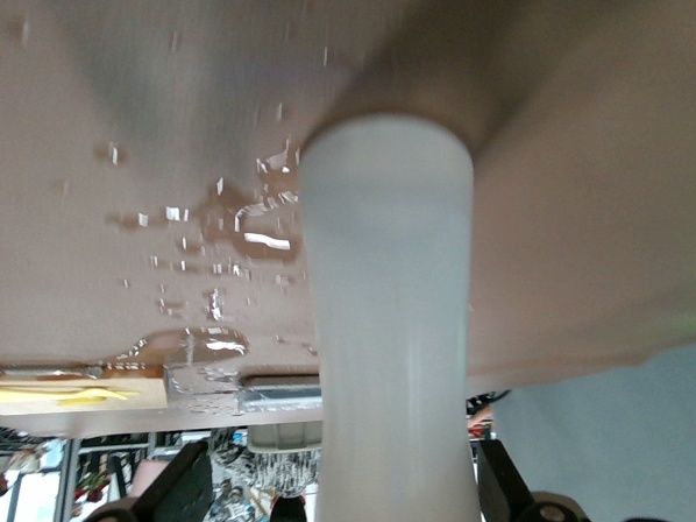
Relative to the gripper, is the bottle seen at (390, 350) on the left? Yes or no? No
